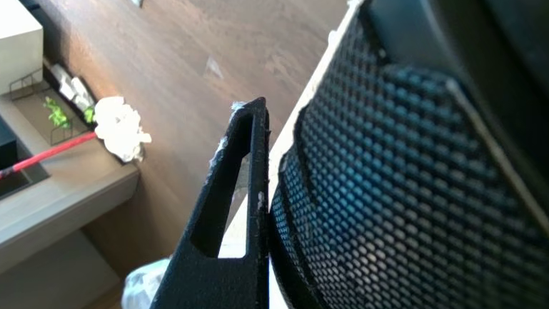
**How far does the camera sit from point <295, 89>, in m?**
1.590 m

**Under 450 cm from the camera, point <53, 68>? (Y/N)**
Y

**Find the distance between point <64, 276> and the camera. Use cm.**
281.4 cm

